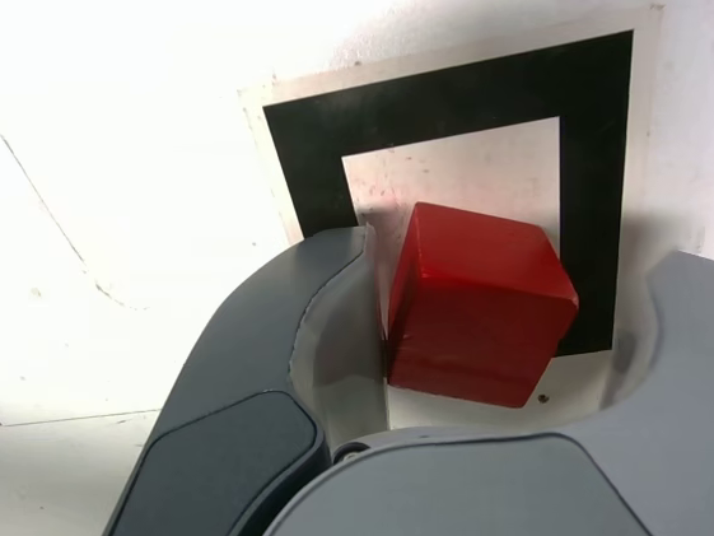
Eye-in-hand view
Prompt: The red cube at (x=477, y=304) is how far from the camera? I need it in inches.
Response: 4.7 inches.

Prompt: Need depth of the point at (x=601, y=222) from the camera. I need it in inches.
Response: 5.9 inches.

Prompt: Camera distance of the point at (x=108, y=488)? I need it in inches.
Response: 9.6 inches.

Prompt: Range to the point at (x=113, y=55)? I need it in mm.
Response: 135 millimetres.

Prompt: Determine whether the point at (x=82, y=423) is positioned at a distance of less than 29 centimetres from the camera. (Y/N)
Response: Y.

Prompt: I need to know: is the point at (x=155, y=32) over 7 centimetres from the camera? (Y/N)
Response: Y.

